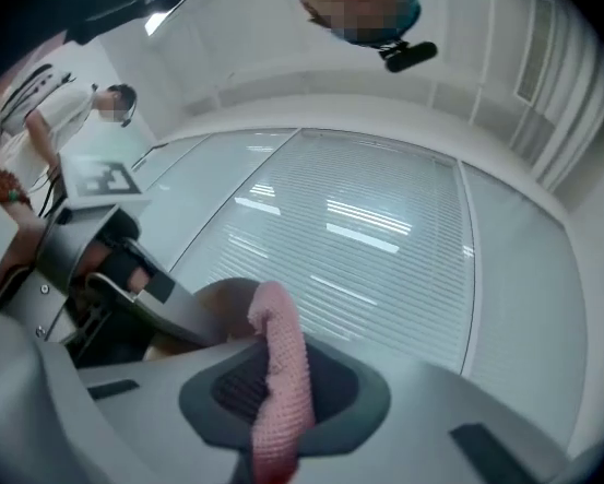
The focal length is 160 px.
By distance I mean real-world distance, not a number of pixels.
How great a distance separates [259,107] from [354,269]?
223.2cm

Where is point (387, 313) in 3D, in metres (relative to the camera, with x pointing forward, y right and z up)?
(0.418, 0.244, -0.197)

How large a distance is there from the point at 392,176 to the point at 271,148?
29.48 inches

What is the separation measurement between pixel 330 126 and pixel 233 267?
1.145 metres

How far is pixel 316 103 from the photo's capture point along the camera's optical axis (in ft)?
4.799

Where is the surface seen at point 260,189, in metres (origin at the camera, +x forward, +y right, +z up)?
(0.770, -0.199, 0.258)

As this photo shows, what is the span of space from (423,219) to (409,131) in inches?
31.93

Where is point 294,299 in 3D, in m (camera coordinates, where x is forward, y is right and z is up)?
(0.475, -0.022, -0.174)

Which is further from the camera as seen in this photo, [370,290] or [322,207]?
[322,207]

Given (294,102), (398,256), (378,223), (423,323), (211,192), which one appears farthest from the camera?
(294,102)

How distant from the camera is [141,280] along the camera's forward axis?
0.077 meters

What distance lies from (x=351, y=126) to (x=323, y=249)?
100.7 cm

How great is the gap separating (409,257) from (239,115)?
226.3 centimetres

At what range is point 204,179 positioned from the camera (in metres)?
0.924

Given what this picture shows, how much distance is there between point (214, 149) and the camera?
1194 millimetres

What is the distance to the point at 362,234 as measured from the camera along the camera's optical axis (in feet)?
1.861

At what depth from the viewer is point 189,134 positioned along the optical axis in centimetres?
170.8

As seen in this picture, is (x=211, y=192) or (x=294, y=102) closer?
(x=211, y=192)

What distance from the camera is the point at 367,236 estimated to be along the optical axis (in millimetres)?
560

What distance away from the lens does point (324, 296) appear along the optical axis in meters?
0.469

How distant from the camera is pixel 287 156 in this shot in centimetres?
91.3

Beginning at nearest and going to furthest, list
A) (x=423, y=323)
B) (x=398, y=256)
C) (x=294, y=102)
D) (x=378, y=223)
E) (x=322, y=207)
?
(x=423, y=323) < (x=398, y=256) < (x=378, y=223) < (x=322, y=207) < (x=294, y=102)

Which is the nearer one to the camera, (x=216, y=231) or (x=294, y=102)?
(x=216, y=231)
